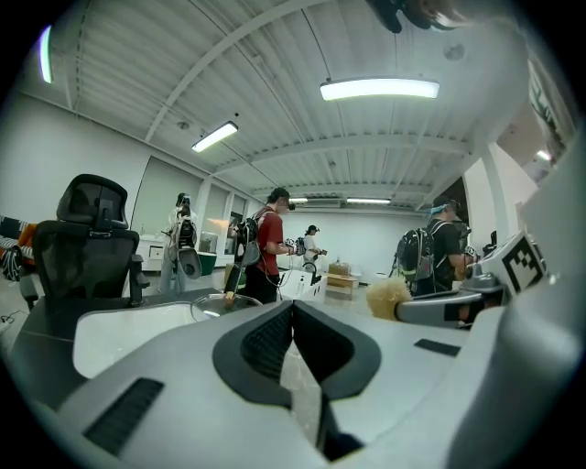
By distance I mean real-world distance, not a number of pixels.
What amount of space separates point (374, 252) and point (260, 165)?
426.9 cm

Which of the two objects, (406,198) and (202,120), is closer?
(202,120)

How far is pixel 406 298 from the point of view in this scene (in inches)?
5.17

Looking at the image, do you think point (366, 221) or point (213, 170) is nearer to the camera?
point (213, 170)

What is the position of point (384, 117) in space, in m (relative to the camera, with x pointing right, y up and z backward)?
(1.267, 1.569, -1.354)

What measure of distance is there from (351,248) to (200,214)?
4.729 metres

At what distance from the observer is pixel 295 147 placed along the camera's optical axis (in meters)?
2.292

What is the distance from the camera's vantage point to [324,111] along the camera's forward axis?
1513 millimetres

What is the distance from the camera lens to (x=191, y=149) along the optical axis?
8.234 feet

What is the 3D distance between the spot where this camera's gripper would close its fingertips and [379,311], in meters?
0.121

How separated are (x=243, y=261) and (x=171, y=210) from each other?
3.176 metres

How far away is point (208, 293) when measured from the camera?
0.611 meters

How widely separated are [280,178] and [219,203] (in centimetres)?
208.7

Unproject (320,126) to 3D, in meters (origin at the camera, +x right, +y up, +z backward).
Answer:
(0.450, 1.624, -1.809)

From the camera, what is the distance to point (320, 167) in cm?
294.3

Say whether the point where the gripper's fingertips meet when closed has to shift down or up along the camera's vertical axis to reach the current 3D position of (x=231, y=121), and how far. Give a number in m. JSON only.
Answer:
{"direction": "up", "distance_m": 1.580}

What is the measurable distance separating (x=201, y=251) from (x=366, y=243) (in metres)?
5.146

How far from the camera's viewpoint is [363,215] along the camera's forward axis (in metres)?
4.392

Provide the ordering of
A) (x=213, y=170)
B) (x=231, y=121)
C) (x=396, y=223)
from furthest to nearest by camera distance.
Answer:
(x=396, y=223), (x=213, y=170), (x=231, y=121)

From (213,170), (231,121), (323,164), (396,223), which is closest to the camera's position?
(231,121)

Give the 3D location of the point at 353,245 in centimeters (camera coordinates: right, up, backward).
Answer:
(208.6, -45.1, -439.1)

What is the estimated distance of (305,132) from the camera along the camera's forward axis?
6.487 ft

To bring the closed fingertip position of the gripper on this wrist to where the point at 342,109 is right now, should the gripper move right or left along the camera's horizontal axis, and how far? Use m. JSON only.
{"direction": "right", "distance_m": 0.676}

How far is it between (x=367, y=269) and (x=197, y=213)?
5395 mm

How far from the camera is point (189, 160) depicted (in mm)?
2714

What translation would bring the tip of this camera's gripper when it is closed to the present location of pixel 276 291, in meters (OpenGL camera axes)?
(-0.146, -0.472, -1.030)

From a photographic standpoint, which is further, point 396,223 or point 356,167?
point 396,223
